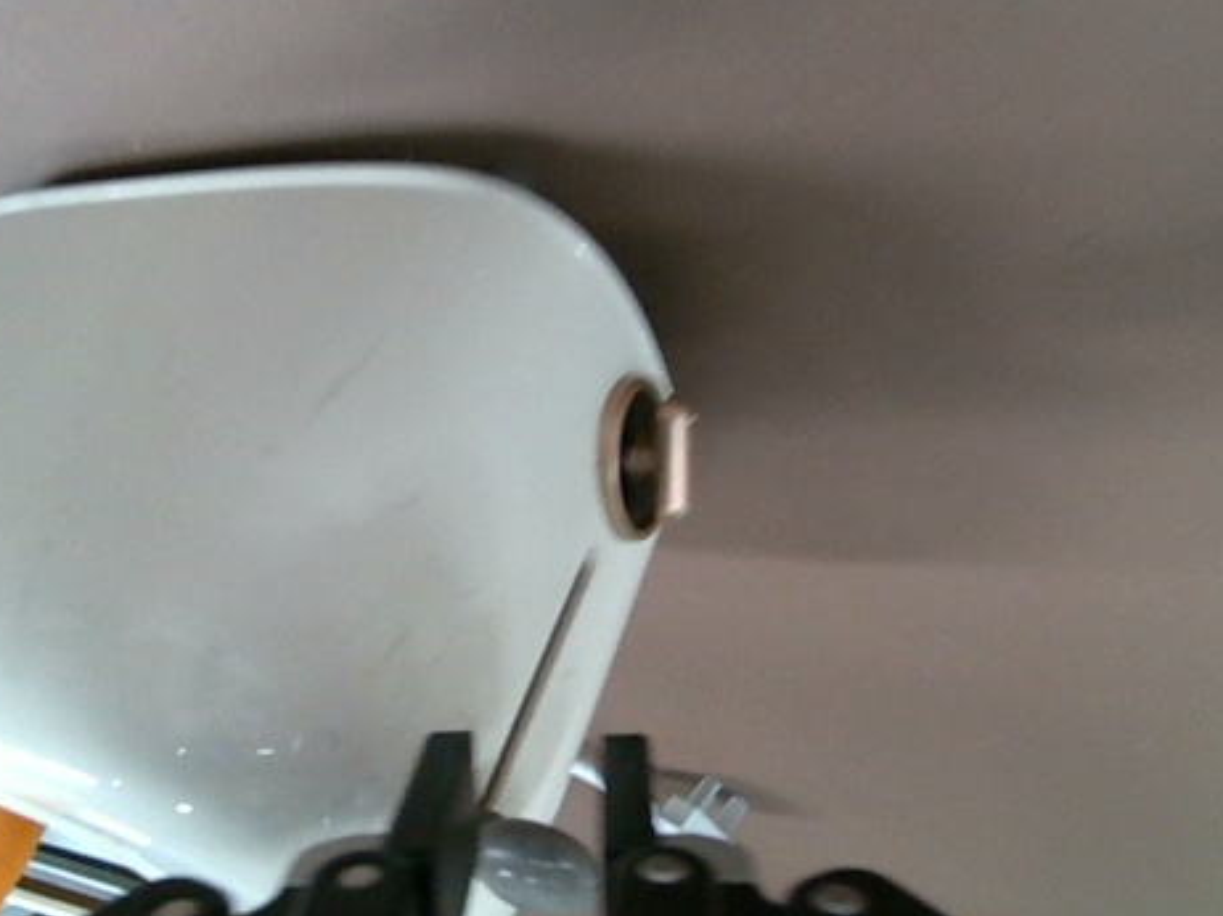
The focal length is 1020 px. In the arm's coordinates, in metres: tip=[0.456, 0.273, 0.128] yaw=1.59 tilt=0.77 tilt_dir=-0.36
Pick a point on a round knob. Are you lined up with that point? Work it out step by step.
Round knob: at (649, 459)
Going straight down, the gripper lands at: (756, 235)
Error right in the image ≈ -0.012 m
Error up in the image ≈ -0.039 m
Image right, in the arm's axes = (cos(yaw), sin(yaw)) = (cos(1.59), sin(1.59)) = (-0.019, 1.000)
Image up, in the arm's axes = (-sin(yaw), cos(yaw)) = (-1.000, -0.019)
Move = error right × image right + error up × image up = -0.012 × (-0.019, 1.000) + (-0.039) × (-1.000, -0.019) = (0.039, -0.011) m
Target = tip + move = (0.456, 0.273) + (0.039, -0.011) = (0.495, 0.262) m
Length of the move = √(0.039² + (-0.011)²) = 0.041 m
Lined up (within 0.02 m)? 0.041 ≥ 0.02, so no
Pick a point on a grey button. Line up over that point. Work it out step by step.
Grey button: at (536, 864)
Going straight down, the gripper lands at: (756, 235)
Error right in the image ≈ -0.001 m
Error up in the image ≈ -0.028 m
Image right, in the arm's axes = (cos(yaw), sin(yaw)) = (cos(1.59), sin(1.59)) = (-0.019, 1.000)
Image up, in the arm's axes = (-sin(yaw), cos(yaw)) = (-1.000, -0.019)
Move = error right × image right + error up × image up = -0.001 × (-0.019, 1.000) + (-0.028) × (-1.000, -0.019) = (0.028, 0.000) m
Target = tip + move = (0.456, 0.273) + (0.028, 0.000) = (0.484, 0.273) m
Length of the move = √(0.028² + 0.000²) = 0.028 m
Lined up before moving (within 0.02 m)? 0.028 ≥ 0.02, so no
